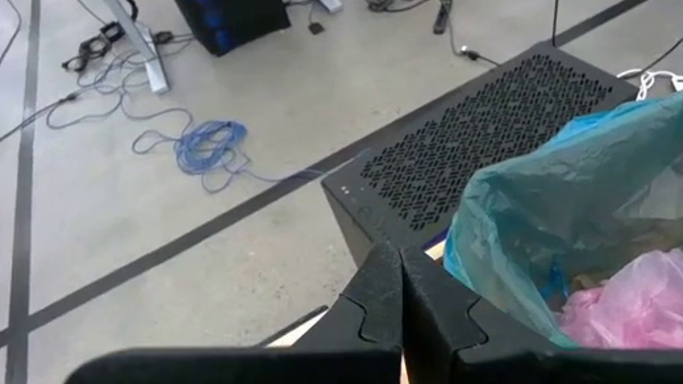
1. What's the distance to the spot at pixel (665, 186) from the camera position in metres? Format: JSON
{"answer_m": 0.26}
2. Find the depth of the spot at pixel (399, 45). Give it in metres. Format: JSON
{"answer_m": 1.99}
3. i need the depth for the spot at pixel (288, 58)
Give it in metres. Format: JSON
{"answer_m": 2.12}
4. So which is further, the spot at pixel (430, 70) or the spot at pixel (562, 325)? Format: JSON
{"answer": "spot at pixel (430, 70)"}
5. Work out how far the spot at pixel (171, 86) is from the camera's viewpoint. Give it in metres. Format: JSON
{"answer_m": 2.20}
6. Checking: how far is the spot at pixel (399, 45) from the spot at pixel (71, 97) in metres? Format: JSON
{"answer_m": 1.78}
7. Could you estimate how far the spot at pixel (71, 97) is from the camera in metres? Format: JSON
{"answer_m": 2.36}
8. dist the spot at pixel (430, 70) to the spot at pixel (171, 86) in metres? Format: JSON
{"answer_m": 1.30}
